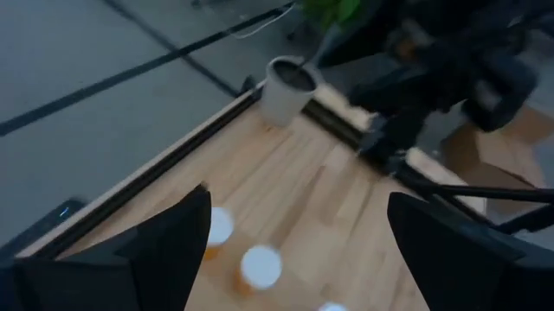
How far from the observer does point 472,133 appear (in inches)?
89.53

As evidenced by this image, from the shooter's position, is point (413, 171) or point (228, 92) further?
point (228, 92)

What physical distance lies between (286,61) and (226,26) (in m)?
2.15

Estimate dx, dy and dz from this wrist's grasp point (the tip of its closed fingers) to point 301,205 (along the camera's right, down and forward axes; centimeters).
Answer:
(4.2, 8.8, 52.5)

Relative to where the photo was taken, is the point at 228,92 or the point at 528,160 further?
the point at 528,160

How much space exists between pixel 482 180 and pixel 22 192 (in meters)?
2.82

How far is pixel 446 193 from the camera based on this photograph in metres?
0.75

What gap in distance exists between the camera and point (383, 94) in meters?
0.22

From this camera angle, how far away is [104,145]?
1.47 metres

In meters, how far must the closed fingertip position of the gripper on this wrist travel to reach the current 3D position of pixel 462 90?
0.17

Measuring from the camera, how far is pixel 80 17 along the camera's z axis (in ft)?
6.50

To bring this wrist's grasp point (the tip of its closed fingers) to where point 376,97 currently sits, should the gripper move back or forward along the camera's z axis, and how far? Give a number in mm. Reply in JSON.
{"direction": "forward", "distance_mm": 114}

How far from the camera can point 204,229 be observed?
99mm

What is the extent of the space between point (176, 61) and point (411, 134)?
1.86m

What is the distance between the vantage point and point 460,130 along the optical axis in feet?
8.03

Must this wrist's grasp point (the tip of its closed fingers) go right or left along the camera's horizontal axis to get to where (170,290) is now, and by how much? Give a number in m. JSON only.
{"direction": "left", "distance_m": 0.039}

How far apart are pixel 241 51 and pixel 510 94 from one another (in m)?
2.44

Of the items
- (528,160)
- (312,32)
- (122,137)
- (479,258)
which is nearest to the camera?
(479,258)

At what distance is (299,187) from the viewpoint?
0.66m

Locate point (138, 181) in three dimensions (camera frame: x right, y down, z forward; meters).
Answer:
(-0.261, 0.044, 0.517)

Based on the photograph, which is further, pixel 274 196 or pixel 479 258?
pixel 274 196

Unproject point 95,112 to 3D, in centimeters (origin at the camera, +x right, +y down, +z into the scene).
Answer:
(-103.2, -25.6, 156.5)

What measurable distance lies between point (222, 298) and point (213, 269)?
0.116 ft

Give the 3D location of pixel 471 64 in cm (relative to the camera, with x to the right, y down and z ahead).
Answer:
(13.4, -6.5, 19.3)

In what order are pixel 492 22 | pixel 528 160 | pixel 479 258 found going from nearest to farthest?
pixel 479 258 < pixel 492 22 < pixel 528 160

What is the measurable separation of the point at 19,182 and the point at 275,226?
1.31 meters

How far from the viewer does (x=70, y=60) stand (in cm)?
172.1
